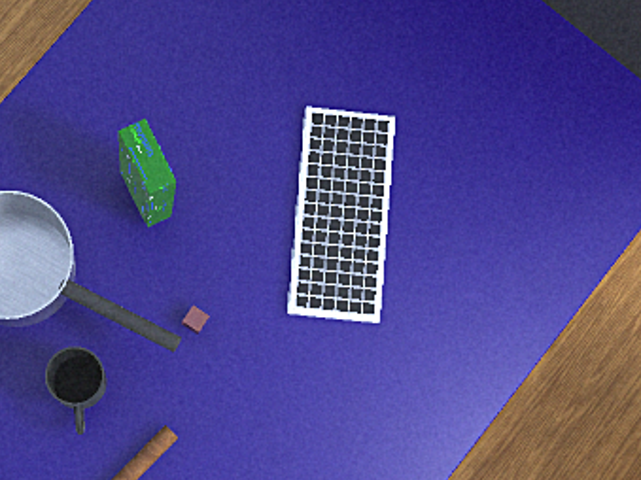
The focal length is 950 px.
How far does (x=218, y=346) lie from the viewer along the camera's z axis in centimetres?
131.8

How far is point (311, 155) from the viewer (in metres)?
1.388

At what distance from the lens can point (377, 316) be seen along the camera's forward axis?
1357 mm

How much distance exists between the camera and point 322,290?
135.1 cm

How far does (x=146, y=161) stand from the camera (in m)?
1.178

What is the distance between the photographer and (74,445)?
49.18 inches

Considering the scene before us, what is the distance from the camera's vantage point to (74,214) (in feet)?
4.334

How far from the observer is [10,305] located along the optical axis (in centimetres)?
127.1

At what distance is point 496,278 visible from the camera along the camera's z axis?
1418mm
